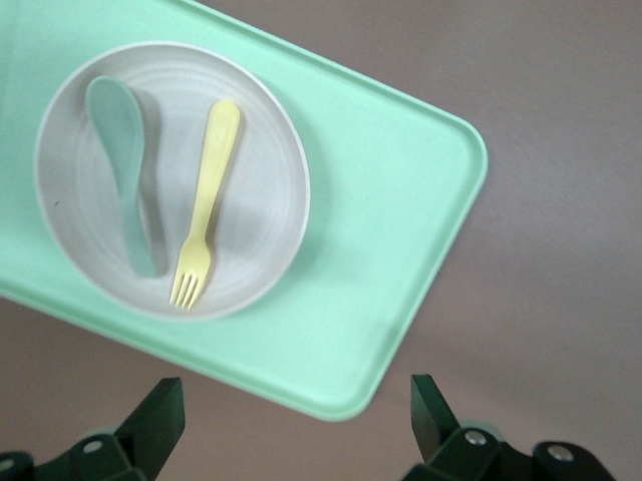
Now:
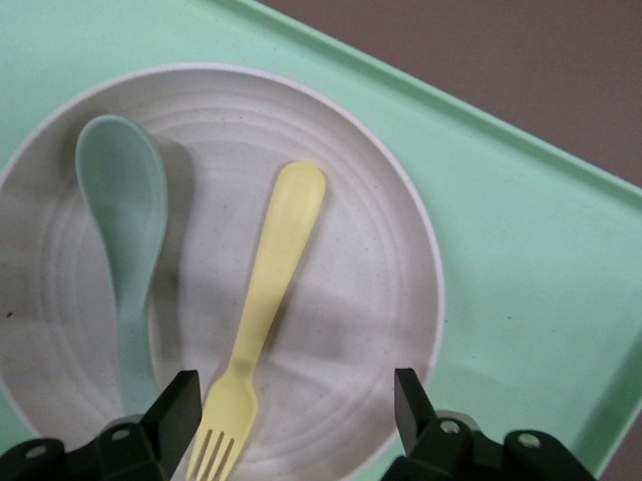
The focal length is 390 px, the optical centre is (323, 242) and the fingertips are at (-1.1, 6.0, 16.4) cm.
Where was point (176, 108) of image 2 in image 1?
[144, 69]
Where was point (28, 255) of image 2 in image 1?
[64, 165]
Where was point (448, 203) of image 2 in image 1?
[321, 123]
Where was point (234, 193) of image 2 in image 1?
[185, 123]
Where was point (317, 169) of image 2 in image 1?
[234, 105]
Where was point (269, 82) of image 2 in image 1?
[197, 51]
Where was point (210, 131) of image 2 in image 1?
[167, 83]
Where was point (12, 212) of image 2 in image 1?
[52, 139]
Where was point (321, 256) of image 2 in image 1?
[243, 161]
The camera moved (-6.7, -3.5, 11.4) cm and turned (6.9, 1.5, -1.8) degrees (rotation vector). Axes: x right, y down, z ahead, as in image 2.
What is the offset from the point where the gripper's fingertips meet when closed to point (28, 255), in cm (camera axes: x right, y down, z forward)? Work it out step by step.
Match in image 1: (64, 165)
Lens distortion: small
Corrected for the turn = (64, 165) rotated by (-6.9, -1.5, 1.8) degrees = (56, 204)
Disparity in y = 204 − 255 = -51 px
Pixels from centre = 204 − 242 = -38 px
Depth = (focal length × move down − pixels from centre × move ahead) ÷ disparity = (390 × (-3.5) − (-38) × 11.4) ÷ (-51) = (-1365 − (-433.2)) ÷ (-51) = -931.8 ÷ (-51) = 18.3 cm
Right of the camera ≈ -14.1 cm
Down from the camera ≈ 0.6 cm
Offset = (right, down, depth) − fingertips = (-14.1, 0.6, 18.3) − (-1.1, 6.0, 16.4) = (-13.0, -5.4, 1.9) cm
Would closing now pinch that exact spot? no
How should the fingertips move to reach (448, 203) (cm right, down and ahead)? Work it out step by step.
Match in image 1: (321, 123)
Lens distortion: small
Corrected for the turn = (321, 123) rotated by (-6.9, -1.5, 1.8) degrees = (314, 173)
Disparity in x = 314 − 448 = -134 px
Pixels from centre = 314 − 323 = -9 px
Depth = (focal length × move right − pixels from centre × move ahead) ÷ disparity = (390 × (-6.7) − (-9) × 11.4) ÷ (-134) = (-2613 − (-102.6)) ÷ (-134) = -2510.4 ÷ (-134) = 18.7 cm
Right of the camera = (x − centre x) × depth ÷ focal length = (448 − 323) × 18.7 ÷ 390 = 6.0 cm
Down from the camera = (y − centre y) × depth ÷ focal length = (203 − 242) × 18.7 ÷ 390 = -1.9 cm
Offset = (right, down, depth) − fingertips = (6.0, -1.9, 18.7) − (-1.1, 6.0, 16.4) = (7.1, -7.9, 2.3) cm
Would closing now pinch that exact spot? no
